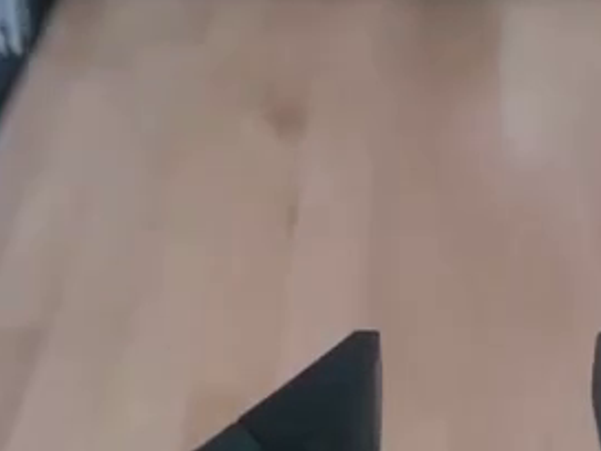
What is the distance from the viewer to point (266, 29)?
612 millimetres

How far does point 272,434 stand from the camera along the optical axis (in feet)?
0.235

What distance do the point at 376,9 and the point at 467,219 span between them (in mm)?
241

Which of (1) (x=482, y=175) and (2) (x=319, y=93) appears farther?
(2) (x=319, y=93)

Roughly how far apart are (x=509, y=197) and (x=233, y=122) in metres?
0.211

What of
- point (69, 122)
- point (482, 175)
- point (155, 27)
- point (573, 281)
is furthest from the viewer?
point (155, 27)

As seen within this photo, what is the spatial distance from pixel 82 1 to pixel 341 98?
276mm

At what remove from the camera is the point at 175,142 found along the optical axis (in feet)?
1.772

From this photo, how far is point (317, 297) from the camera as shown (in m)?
0.432

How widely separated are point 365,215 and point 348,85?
5.18 inches

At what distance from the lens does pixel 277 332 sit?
420 mm

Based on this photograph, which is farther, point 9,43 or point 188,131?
point 9,43

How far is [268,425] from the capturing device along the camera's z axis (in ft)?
0.244

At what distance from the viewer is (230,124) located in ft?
1.784

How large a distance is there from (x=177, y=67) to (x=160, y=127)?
0.222 feet

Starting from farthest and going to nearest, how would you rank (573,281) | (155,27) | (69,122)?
(155,27) → (69,122) → (573,281)

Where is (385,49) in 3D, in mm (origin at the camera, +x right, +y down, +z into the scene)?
(69, -139, 574)

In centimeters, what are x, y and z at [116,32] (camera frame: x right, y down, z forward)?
(-15.1, -16.1, 64.1)

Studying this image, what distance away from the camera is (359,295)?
428 mm

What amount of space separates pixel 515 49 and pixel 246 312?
30.1 centimetres

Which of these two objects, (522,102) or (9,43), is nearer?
(522,102)

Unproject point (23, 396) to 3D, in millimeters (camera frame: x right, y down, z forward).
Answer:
(-152, 96, 422)

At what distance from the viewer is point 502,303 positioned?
0.408m
